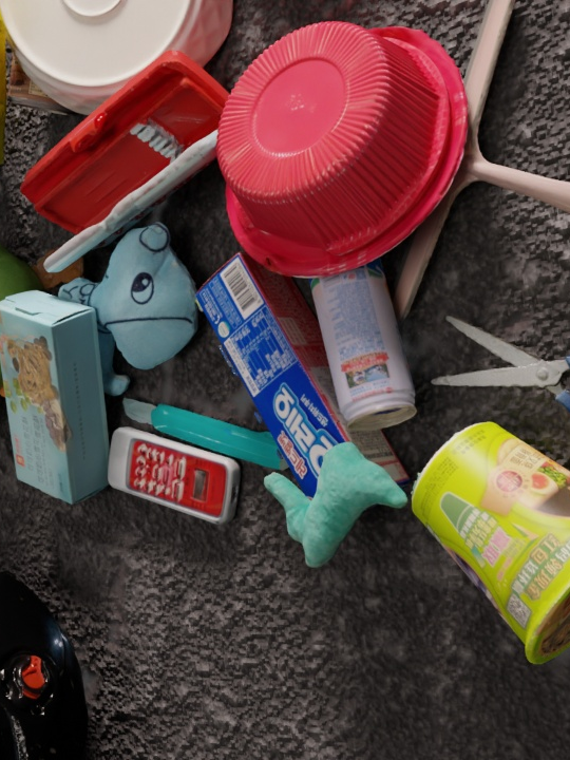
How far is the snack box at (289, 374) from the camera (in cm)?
71.3
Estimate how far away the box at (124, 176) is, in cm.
77.2
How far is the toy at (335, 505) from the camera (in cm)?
65.4
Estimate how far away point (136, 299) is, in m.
0.79
